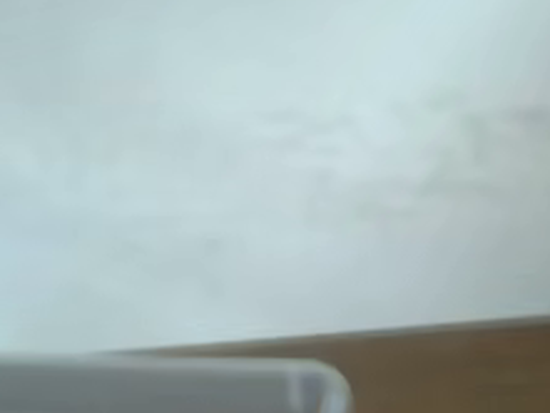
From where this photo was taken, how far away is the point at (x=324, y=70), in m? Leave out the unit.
0.632
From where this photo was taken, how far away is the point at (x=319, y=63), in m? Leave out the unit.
0.629
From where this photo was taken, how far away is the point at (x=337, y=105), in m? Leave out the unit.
0.642
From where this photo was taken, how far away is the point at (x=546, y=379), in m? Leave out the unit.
0.631
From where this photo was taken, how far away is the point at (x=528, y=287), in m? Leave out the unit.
0.701
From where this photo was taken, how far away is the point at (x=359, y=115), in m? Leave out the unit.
0.644
